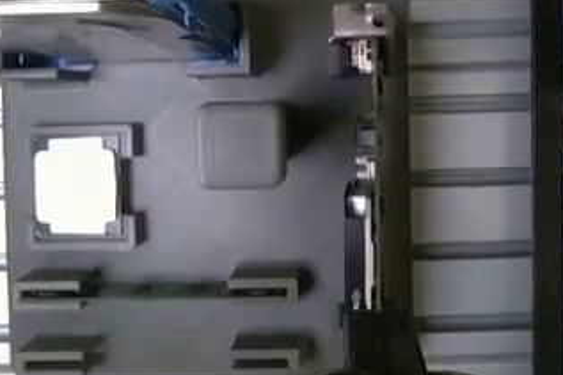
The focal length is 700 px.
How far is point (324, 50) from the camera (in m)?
0.37
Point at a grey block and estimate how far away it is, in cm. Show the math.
Position in the image: (244, 155)
Edge pixels: (197, 147), (284, 144)
Apparent size = sqrt((284 - 197)^2 + (147 - 144)^2) = 87 px
Real size ≈ 2.9 cm
Depth = focal length * real size / apparent size = 700 * 2.9 / 87 = 23.3 cm
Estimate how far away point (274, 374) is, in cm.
36.5
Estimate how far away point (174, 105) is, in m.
0.37
